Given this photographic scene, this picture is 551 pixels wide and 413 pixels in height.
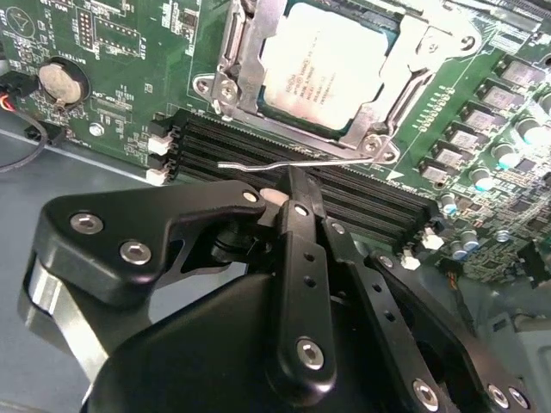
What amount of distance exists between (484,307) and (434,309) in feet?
0.430

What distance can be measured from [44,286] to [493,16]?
0.163 meters

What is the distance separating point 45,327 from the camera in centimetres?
7.9

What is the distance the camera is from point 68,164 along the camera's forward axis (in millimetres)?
188

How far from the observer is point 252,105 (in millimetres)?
155

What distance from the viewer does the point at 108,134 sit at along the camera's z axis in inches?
7.39

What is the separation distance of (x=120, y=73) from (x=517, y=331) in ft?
0.770

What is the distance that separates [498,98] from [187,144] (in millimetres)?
142

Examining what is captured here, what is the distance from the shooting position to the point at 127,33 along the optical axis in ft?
0.486

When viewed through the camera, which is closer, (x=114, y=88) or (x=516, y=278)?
(x=114, y=88)

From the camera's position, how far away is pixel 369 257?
0.403 feet

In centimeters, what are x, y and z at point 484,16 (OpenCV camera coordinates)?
(7.6, -6.8, 12.3)

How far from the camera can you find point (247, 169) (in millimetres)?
183

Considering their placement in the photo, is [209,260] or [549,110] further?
[549,110]

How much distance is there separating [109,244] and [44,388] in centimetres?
8.7

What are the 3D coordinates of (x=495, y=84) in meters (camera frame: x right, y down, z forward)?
(0.088, -0.047, 0.133)

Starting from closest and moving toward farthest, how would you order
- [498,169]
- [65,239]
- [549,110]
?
[65,239], [549,110], [498,169]

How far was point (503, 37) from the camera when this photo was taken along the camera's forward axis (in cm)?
12.6

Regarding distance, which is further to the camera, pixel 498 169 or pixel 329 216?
pixel 329 216

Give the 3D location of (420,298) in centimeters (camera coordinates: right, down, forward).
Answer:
(4.7, 3.0, 10.9)

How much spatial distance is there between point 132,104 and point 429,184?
0.518 feet

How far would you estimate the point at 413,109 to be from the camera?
15.1 centimetres

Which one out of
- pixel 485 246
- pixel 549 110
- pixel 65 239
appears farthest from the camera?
pixel 485 246
